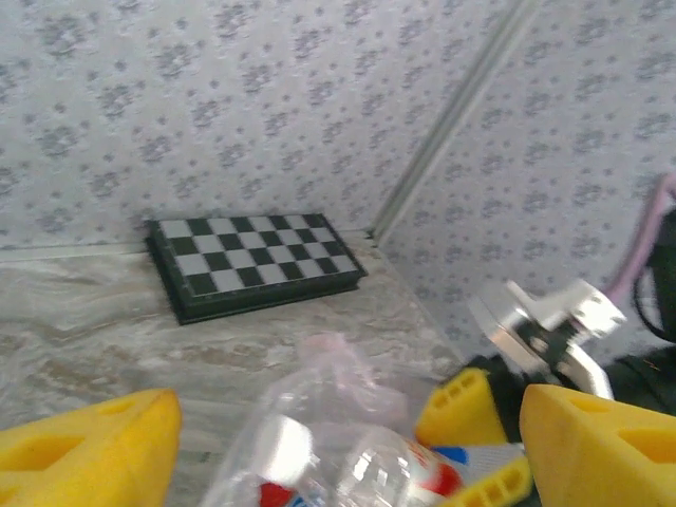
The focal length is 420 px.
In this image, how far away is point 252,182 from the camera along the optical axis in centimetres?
72.3

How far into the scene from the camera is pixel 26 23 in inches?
16.28

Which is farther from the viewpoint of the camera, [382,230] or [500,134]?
[382,230]

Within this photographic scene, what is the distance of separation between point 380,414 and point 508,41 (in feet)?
2.449

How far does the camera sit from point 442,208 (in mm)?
901

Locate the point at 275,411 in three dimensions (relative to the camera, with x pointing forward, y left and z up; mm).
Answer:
(244, 40, -93)

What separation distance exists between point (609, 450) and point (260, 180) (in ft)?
2.334

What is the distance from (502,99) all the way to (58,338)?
2.643ft

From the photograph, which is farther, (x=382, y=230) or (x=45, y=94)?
(x=382, y=230)

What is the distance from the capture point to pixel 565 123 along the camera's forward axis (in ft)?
2.284

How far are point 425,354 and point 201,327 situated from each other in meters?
0.404

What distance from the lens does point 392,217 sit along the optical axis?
0.991 metres

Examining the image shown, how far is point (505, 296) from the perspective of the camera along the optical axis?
21.3 centimetres

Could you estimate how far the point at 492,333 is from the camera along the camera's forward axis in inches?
7.88

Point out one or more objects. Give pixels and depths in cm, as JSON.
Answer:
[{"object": "bottle", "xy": [386, 469], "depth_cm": 23.0}]

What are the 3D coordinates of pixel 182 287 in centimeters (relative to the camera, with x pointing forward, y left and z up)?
(58.5, 22.8, -4.8)

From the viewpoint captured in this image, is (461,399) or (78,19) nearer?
(461,399)

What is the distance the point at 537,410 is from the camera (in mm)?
86
